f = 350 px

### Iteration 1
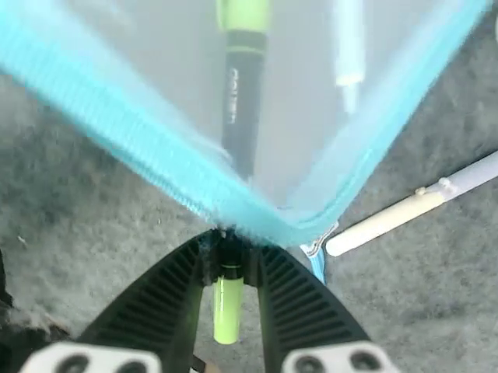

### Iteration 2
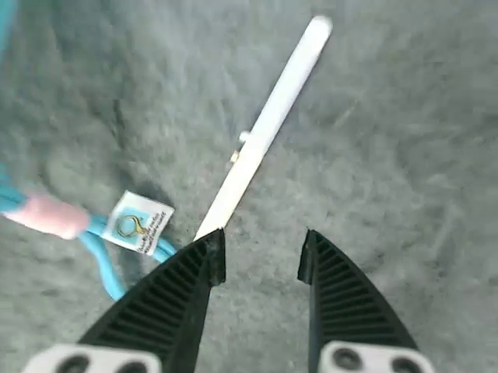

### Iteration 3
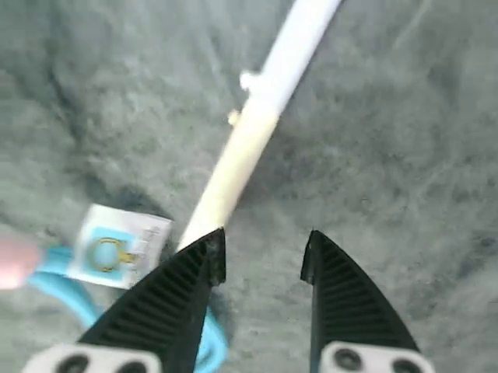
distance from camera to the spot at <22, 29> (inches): 4.5
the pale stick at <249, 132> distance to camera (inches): 4.7
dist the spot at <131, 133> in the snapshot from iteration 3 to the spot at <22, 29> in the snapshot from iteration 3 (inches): 1.9
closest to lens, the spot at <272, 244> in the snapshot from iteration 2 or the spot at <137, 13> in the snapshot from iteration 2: spot at <137, 13> in the snapshot from iteration 2
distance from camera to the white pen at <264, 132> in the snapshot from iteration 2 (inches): 7.0
